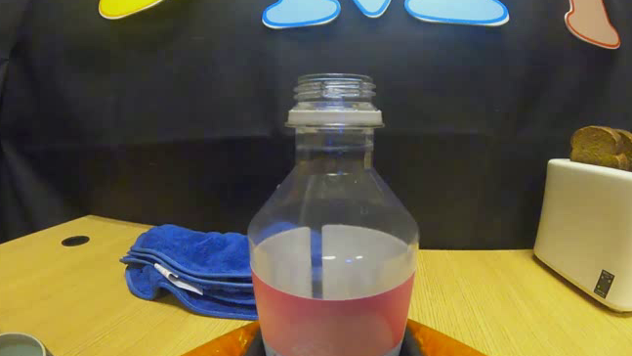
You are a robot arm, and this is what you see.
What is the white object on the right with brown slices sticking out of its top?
A toaster
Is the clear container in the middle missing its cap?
Yes, its cap is off.
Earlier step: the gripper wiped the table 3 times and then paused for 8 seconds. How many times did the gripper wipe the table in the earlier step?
3 times
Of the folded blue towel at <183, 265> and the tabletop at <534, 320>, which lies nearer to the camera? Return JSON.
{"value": "tabletop"}
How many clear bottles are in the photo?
There is one clear bottle.
